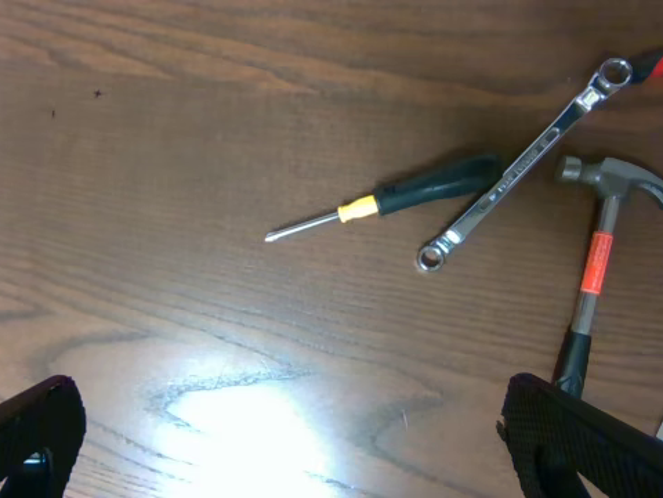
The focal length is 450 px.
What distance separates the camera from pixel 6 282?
30.6cm

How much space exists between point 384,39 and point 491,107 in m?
0.081

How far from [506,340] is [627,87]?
0.167 meters

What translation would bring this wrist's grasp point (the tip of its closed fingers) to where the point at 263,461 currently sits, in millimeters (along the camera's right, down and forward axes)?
(-34, 103, 192)

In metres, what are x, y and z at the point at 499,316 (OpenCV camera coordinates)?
(0.100, 0.040, 0.282)

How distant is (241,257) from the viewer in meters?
0.295

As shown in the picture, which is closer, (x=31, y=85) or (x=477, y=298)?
(x=477, y=298)

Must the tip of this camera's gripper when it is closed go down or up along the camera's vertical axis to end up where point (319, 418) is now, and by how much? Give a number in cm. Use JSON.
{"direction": "down", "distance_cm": 7.3}

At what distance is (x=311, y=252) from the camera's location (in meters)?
0.292

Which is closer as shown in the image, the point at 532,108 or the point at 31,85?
the point at 532,108

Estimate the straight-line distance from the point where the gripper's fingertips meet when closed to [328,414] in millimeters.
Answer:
204

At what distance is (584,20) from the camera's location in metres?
0.288

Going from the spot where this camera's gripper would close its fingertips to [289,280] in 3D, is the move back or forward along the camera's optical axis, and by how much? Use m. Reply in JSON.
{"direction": "forward", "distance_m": 0.198}

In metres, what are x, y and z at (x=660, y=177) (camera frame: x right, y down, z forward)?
(0.191, -0.041, 0.280)

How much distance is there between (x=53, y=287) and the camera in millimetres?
304

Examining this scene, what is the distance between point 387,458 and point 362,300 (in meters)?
0.098

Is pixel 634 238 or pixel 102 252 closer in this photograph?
pixel 634 238

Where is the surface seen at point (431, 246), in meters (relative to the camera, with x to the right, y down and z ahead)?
(0.060, -0.001, 0.281)

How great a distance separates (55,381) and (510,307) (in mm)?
256

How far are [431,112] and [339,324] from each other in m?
0.147

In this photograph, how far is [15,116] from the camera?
0.313 meters

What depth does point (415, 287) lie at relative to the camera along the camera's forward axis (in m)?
0.286

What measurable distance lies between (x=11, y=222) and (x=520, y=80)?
14.33 inches

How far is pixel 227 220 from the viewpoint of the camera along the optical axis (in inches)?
11.69

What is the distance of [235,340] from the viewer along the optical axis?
0.958ft
